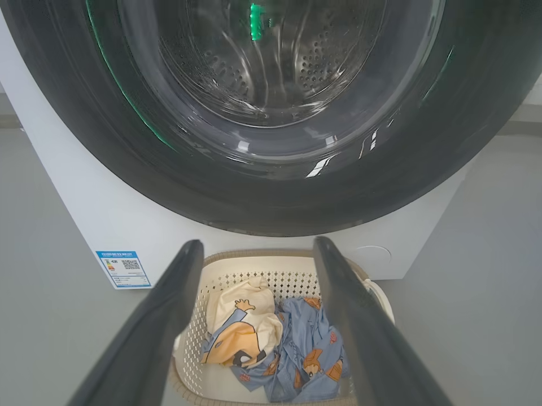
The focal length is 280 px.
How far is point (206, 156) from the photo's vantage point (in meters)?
0.337

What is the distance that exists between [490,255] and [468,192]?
26.0cm

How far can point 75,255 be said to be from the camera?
1.956ft

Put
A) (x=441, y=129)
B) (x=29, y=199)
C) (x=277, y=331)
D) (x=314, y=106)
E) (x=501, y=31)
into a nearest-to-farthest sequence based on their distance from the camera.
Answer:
1. (x=501, y=31)
2. (x=441, y=129)
3. (x=314, y=106)
4. (x=277, y=331)
5. (x=29, y=199)

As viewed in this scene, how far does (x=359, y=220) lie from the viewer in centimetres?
37.9

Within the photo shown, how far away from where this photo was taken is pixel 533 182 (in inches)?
35.65

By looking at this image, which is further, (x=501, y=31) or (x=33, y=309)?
(x=33, y=309)

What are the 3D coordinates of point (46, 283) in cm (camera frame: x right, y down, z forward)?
(-45.2, 16.2, 54.0)

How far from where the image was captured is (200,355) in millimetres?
399

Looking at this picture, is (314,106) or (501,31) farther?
(314,106)

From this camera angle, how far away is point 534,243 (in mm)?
685

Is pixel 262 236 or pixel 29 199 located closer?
pixel 262 236

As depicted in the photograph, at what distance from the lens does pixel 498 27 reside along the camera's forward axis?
240mm

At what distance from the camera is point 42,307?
0.500 m

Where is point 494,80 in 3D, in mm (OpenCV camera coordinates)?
(217, -119, 264)

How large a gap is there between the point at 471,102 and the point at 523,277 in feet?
1.786

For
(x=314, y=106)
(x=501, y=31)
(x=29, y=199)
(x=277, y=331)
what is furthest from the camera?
(x=29, y=199)

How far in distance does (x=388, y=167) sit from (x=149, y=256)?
15.25 inches

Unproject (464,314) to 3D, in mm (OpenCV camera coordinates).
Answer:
(368, 213, 533)

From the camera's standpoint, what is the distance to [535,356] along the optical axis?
1.547ft

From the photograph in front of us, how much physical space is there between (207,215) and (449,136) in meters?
0.300

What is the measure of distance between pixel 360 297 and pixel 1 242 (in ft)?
2.747

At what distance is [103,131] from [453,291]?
2.199 feet
